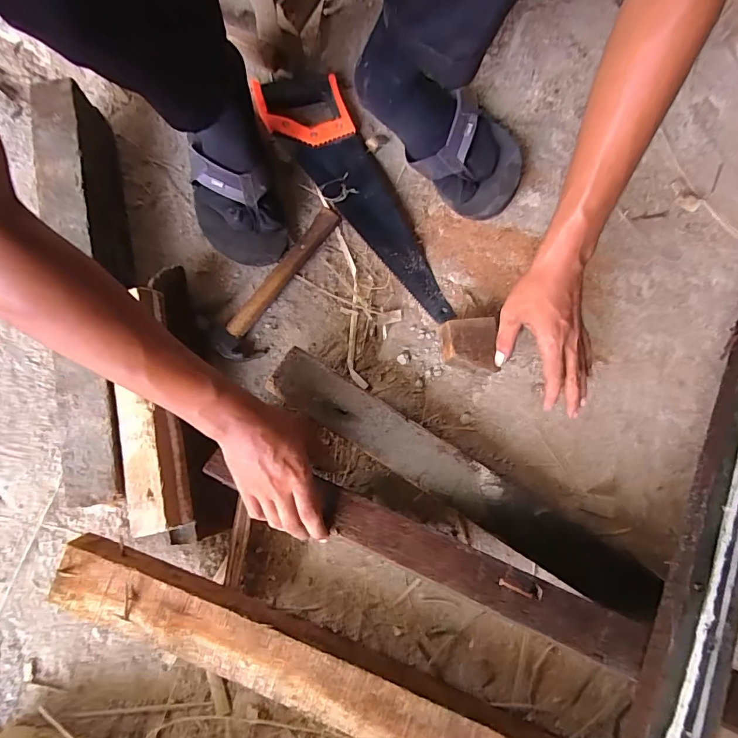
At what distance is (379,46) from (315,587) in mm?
622

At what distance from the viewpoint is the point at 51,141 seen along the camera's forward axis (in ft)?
1.76

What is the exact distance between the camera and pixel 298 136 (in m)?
0.62

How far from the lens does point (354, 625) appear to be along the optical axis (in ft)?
1.63

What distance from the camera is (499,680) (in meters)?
0.49

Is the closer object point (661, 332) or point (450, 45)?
point (450, 45)

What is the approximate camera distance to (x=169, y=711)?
49.7cm

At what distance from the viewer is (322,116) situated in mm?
653

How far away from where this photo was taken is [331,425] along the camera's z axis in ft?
1.63

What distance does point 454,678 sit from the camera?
48.9 centimetres

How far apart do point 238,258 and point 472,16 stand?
375 mm

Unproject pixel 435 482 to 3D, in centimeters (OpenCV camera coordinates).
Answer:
(7.4, 12.7, 49.2)

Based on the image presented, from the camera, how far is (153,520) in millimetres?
459

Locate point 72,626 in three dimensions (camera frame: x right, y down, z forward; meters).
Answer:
(-0.352, 0.306, 0.526)

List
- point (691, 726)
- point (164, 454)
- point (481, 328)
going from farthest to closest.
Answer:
point (481, 328)
point (164, 454)
point (691, 726)

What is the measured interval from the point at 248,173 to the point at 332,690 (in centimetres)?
59.6

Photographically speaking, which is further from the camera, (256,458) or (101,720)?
(101,720)

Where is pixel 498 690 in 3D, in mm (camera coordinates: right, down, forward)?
(143, 354, 486)

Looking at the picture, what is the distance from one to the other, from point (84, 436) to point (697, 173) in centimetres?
84.9

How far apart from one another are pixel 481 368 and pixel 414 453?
130 mm

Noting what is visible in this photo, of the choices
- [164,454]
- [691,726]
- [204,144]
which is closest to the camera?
[691,726]

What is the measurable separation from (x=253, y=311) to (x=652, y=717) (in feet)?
1.84

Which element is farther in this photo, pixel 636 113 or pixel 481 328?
pixel 481 328
